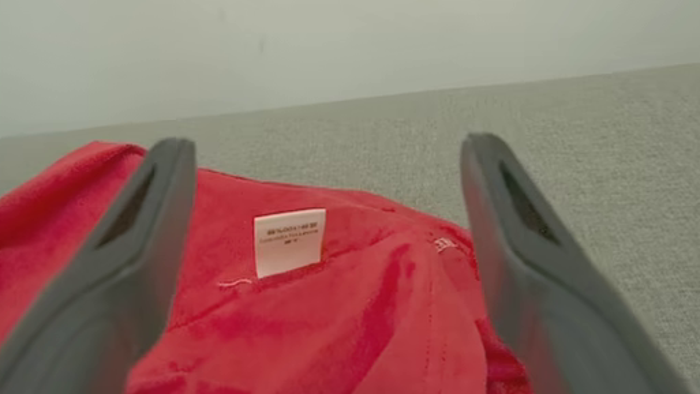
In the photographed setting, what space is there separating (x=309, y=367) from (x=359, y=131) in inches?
9.07

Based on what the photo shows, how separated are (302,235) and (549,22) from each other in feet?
1.379

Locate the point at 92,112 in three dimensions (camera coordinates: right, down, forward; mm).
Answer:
(-257, -85, 666)

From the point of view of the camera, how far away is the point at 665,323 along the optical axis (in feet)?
0.823

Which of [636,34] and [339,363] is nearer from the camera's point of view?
[339,363]

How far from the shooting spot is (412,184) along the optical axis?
1.162ft

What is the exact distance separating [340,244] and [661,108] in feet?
0.802

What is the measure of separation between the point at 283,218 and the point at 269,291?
2.8 cm

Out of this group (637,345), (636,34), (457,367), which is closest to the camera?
(637,345)

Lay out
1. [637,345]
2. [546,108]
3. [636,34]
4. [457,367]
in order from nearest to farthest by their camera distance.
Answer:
[637,345] < [457,367] < [546,108] < [636,34]

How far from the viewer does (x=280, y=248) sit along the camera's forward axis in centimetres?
25.1

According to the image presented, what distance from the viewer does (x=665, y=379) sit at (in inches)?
2.89

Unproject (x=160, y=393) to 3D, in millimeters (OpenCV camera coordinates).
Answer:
(-60, 62, 217)

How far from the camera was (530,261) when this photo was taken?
3.50 inches

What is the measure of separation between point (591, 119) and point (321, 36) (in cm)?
29.0

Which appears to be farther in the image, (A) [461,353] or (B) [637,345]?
(A) [461,353]

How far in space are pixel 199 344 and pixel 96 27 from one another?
49.0 centimetres

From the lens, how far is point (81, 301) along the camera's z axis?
82 millimetres

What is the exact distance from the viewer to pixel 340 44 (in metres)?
0.611

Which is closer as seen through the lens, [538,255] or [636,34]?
[538,255]

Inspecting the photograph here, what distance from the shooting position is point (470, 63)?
608 mm

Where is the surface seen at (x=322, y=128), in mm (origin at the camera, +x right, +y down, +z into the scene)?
(-17, -45, 433)

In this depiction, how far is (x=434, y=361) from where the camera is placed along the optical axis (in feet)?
0.679
